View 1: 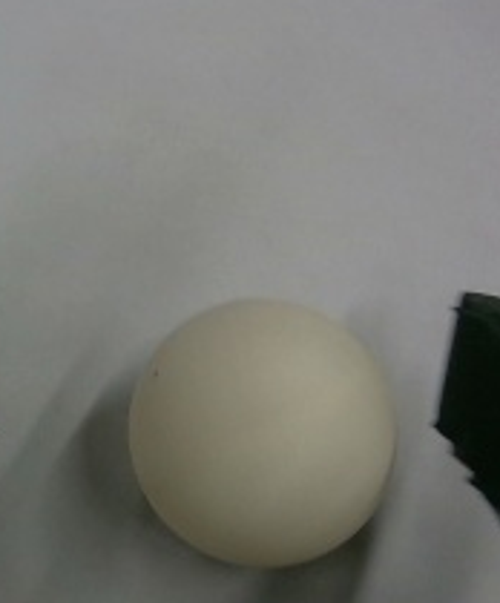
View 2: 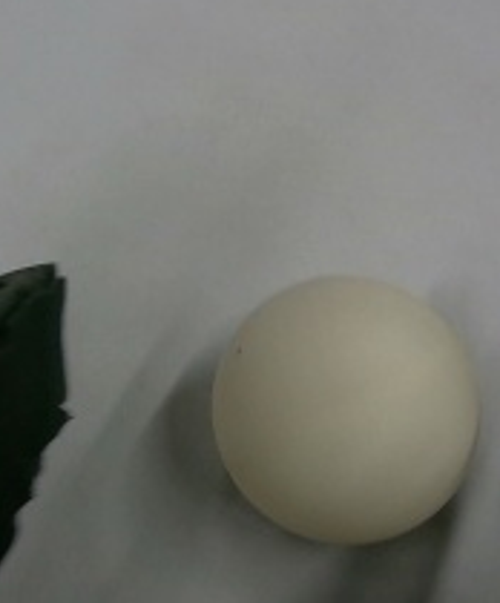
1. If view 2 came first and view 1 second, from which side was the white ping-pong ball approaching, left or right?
Right.
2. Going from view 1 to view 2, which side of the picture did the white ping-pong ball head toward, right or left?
Right.
